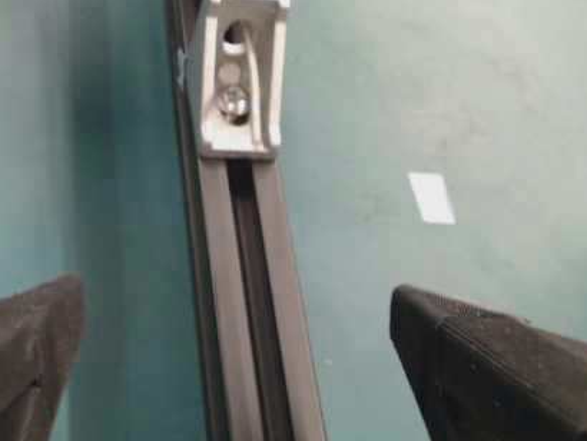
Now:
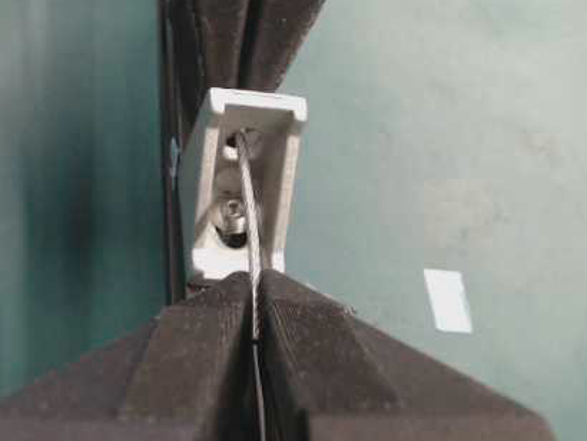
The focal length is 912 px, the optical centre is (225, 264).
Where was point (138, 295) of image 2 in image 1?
[158, 196]
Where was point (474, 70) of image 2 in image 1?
[445, 13]
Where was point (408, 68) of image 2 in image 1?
[385, 12]
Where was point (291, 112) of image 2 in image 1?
[276, 1]
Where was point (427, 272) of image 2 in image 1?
[411, 175]
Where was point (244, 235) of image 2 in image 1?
[244, 115]
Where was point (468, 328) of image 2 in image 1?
[452, 220]
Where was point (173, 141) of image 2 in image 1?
[180, 50]
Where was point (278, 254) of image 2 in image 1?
[274, 126]
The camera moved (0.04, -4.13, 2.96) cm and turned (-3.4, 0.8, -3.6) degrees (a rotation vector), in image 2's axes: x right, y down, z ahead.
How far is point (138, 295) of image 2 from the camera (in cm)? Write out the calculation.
Match in image 1: (158, 196)
Lens distortion: small
Corrected for the turn = (158, 196) rotated by (3.4, -0.8, 3.6) degrees = (151, 137)
Disparity in y = 137 - 295 = -158 px
Pixels from centre = 137 - 264 = -127 px
Depth = (focal length · move down - pixels from centre · move ahead) / disparity = (912 · (-4.13) - (-127) · 2.96) / (-158) = (-3766.56 - (-375.92)) / (-158) = -3390.64 / (-158) = 21.5 cm
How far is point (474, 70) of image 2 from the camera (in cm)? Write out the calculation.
Match in image 1: (445, 13)
Lens distortion: small
Corrected for the turn = (445, 13) rotated by (3.4, -0.8, 3.6) degrees = (453, -31)
Disparity in y = -31 - 70 = -101 px
Pixels from centre = -31 - 264 = -295 px
Depth = (focal length · move down - pixels from centre · move ahead) / disparity = (912 · (-4.13) - (-295) · 2.96) / (-101) = (-3766.56 - (-873.2)) / (-101) = -2893.36 / (-101) = 28.6 cm
